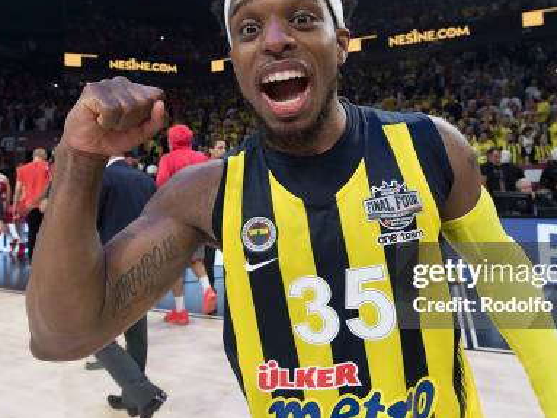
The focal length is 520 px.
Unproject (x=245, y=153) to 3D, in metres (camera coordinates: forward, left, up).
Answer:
(1.38, 0.09, 0.15)

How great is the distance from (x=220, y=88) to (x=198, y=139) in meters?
2.87

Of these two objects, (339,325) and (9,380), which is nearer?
(339,325)

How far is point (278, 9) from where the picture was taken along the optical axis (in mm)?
1153

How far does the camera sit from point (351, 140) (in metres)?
1.28

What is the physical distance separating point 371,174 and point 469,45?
16313 millimetres

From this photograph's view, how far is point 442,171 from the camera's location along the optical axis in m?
1.26

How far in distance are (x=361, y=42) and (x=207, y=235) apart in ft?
55.4

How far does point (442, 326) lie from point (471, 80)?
16544 mm

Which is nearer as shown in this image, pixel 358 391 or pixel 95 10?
pixel 358 391

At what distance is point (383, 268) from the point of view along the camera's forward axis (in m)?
1.19

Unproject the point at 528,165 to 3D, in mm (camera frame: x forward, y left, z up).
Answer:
(9579, -4793, 835)

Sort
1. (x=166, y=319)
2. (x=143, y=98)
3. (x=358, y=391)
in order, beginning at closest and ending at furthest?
(x=143, y=98) < (x=358, y=391) < (x=166, y=319)

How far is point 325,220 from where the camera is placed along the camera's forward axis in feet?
3.97

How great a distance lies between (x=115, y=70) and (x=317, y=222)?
2158 centimetres

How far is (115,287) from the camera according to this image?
3.86 feet

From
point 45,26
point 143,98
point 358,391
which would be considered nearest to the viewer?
point 143,98

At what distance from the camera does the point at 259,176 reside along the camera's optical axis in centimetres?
130

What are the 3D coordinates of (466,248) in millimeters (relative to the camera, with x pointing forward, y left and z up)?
(1309, -484, -101)

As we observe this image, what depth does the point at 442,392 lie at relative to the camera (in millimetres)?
1223

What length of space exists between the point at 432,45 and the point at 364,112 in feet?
53.4

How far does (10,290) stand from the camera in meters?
7.58

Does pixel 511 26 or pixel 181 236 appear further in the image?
pixel 511 26
